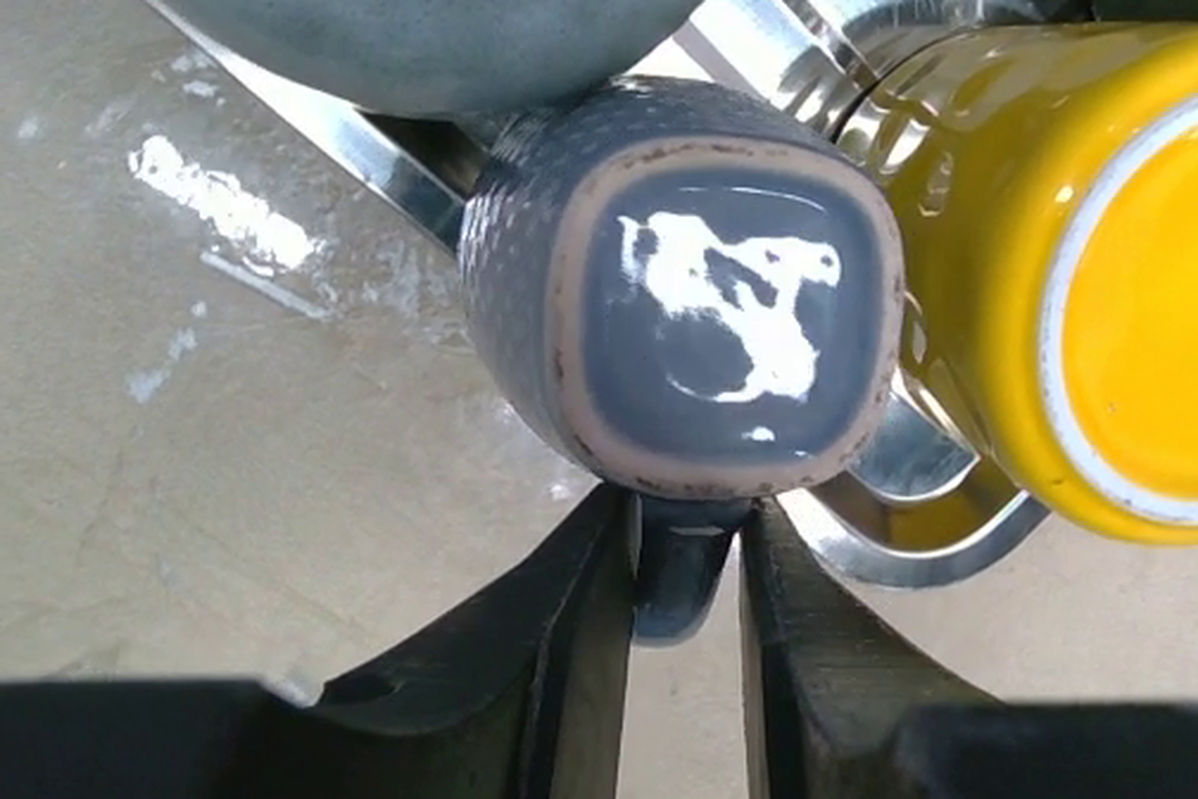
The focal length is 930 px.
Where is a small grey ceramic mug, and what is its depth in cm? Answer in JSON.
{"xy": [683, 267], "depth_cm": 10.4}
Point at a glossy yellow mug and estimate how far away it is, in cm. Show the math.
Position in the image: (1180, 231)
Edges: (1140, 28), (1161, 543)
Span in the image = sqrt((1161 - 1140)^2 + (543 - 28)^2) = 515 px
Actual span ≈ 7.9 cm
Depth = focal length * actual span / span in the image = 930 * 7.9 / 515 = 14.3 cm
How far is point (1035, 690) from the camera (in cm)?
26.9
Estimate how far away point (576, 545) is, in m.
0.11
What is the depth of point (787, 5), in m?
0.20
